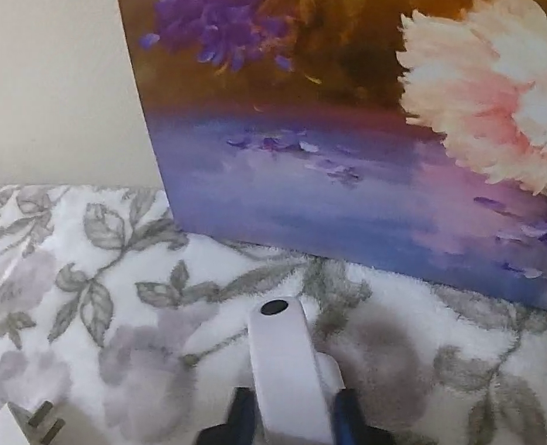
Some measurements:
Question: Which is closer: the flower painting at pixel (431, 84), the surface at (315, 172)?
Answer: flower painting at pixel (431, 84)

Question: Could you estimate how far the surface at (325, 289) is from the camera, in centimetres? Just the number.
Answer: 16.2

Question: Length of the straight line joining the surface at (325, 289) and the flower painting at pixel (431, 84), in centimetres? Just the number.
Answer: 10.1

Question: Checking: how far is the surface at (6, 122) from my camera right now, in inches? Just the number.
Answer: 9.6

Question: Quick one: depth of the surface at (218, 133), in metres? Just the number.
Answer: 0.153

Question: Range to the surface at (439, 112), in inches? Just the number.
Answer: 4.5

